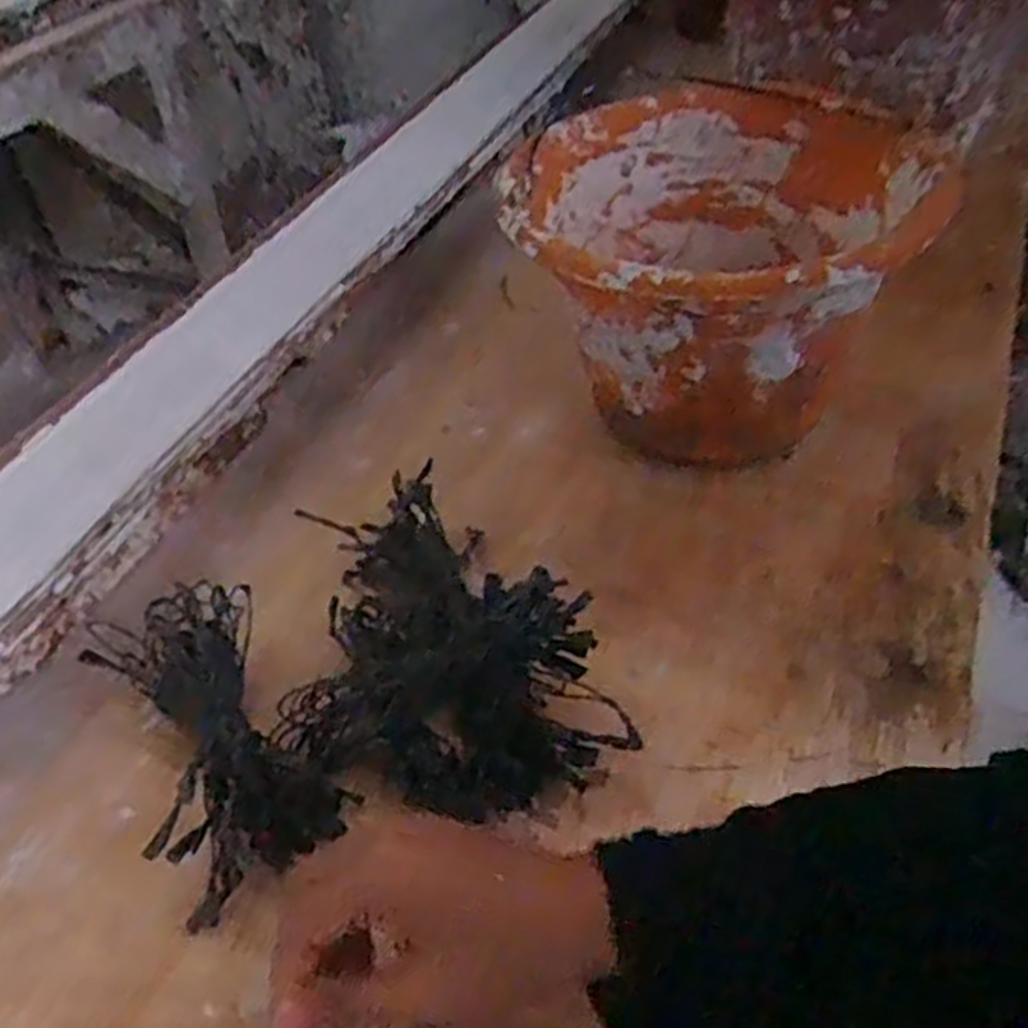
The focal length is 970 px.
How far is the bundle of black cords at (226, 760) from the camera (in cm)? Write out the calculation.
Opposite edges: (147, 606), (287, 866)
Actual size ~ 14.6 cm
Apparent size = sqrt((287 - 147)**2 + (866 - 606)**2) = 295 px
Distance from the camera = focal length * actual size / apparent size = 970 * 14.6 / 295 = 48.0 cm
